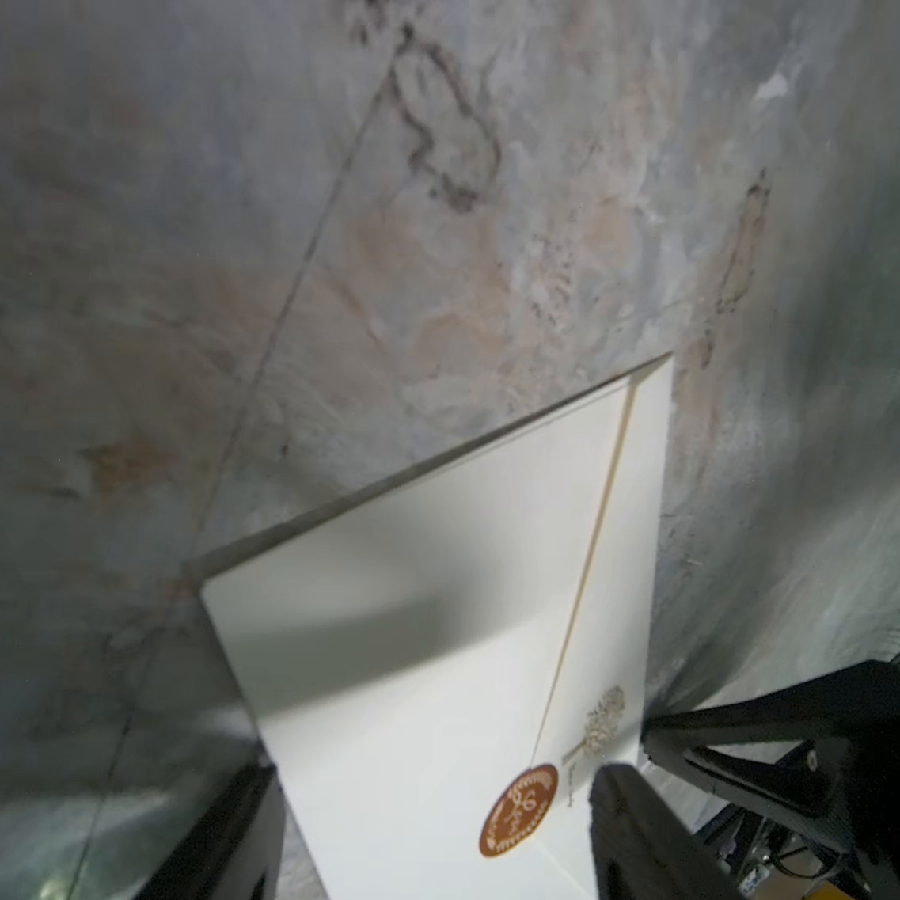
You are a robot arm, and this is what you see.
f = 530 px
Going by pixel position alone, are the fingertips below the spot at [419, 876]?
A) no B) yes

A

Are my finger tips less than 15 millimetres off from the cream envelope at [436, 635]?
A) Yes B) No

B

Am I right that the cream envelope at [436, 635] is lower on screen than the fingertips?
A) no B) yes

A

